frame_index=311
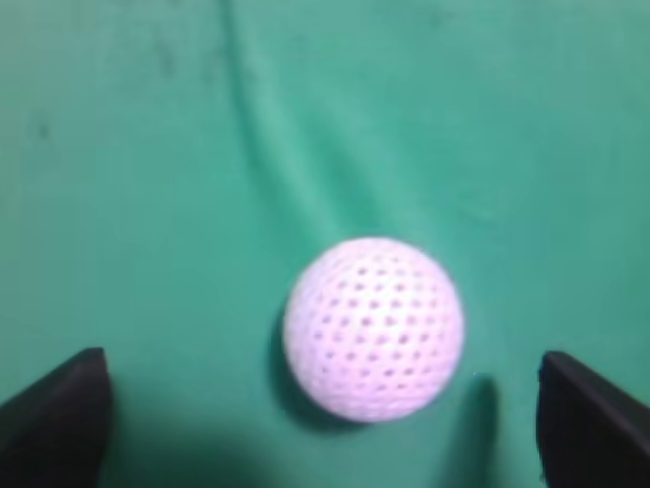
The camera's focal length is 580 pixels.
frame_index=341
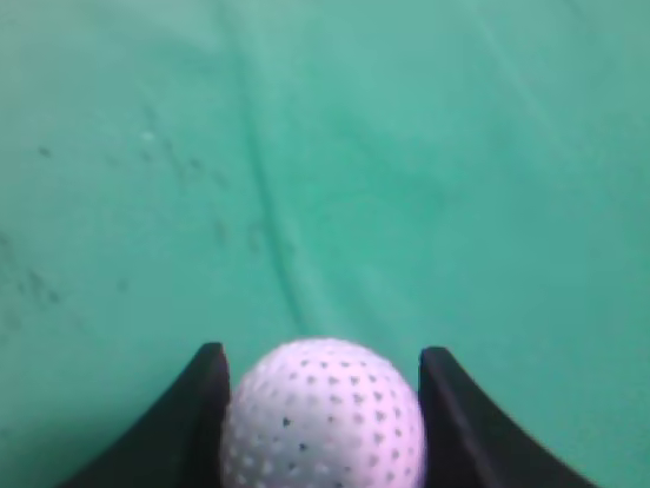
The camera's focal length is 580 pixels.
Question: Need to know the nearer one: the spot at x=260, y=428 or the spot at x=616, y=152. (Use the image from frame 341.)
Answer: the spot at x=260, y=428

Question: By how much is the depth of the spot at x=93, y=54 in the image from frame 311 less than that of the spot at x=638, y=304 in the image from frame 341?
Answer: 2.6 centimeters

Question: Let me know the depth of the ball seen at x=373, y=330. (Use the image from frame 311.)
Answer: 11.6 centimeters

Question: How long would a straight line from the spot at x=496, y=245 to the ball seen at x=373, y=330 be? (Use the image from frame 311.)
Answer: 5.0 centimeters

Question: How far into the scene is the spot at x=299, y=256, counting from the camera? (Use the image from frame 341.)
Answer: 16.9 centimeters

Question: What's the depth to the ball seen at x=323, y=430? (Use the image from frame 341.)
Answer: 10.4 centimeters

